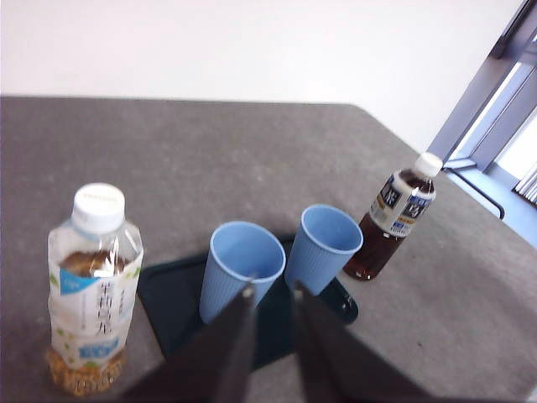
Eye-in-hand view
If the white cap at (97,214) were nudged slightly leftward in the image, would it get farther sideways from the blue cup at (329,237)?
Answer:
Yes.
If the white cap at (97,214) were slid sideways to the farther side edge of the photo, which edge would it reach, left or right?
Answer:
Right.
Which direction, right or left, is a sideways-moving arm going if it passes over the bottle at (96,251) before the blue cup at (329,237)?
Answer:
Right.
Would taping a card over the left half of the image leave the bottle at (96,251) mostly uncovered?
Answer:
No.
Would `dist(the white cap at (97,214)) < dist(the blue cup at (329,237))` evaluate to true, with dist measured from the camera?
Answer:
Yes.
